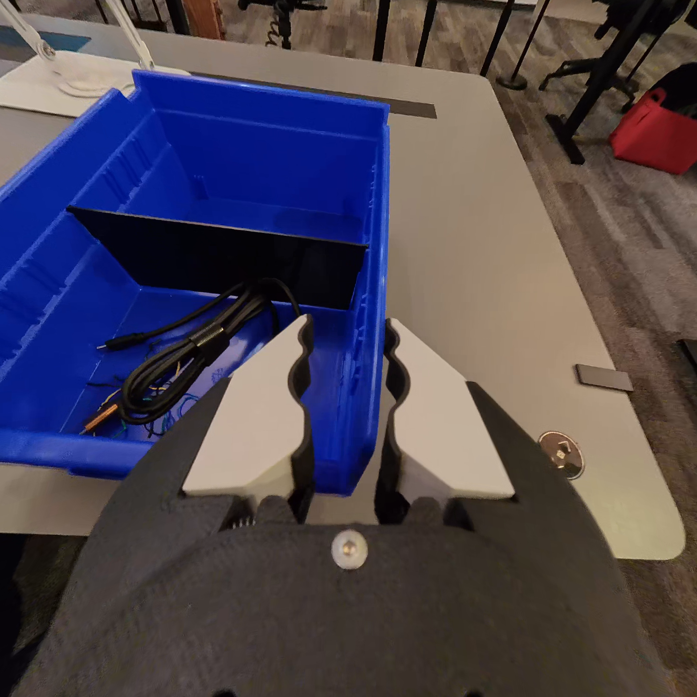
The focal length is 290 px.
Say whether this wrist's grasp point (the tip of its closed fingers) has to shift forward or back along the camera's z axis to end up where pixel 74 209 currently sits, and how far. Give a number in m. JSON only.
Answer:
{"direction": "forward", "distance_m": 0.036}

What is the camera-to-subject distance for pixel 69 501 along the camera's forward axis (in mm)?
180

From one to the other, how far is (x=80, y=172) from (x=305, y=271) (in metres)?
0.162

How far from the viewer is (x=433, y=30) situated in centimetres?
272.9

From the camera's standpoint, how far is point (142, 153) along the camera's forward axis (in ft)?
0.804

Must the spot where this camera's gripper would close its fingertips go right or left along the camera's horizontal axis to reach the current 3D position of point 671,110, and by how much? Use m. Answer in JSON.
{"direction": "right", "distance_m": 1.887}

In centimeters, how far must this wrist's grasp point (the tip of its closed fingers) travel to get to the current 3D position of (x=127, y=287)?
20.6

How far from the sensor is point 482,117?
474 millimetres

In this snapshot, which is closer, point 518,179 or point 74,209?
point 74,209

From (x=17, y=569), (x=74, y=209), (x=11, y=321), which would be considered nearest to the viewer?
(x=11, y=321)

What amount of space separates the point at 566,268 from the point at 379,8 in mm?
1935

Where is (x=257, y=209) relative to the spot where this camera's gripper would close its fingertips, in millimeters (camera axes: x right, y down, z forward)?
(-100, -136, 167)

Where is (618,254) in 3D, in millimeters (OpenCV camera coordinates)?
(1302, -453, 1412)

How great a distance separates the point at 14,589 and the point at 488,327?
547 millimetres

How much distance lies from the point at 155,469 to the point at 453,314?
26.1 cm

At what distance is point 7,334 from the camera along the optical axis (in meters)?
0.163

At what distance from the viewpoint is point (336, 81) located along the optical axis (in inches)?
19.34

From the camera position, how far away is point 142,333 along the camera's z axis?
22.5 cm

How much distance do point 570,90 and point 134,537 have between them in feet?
11.695

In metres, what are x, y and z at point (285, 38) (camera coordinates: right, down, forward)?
(-0.344, -1.682, 1.586)

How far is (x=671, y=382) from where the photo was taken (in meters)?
1.089

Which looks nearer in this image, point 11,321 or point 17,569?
point 11,321

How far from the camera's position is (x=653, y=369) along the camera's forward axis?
3.637ft

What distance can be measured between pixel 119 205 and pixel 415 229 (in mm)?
275

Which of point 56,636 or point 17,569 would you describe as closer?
point 56,636

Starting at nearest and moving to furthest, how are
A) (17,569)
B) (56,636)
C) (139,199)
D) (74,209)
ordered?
1. (56,636)
2. (74,209)
3. (139,199)
4. (17,569)

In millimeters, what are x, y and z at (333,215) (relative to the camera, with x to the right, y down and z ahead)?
(-16, -148, 325)
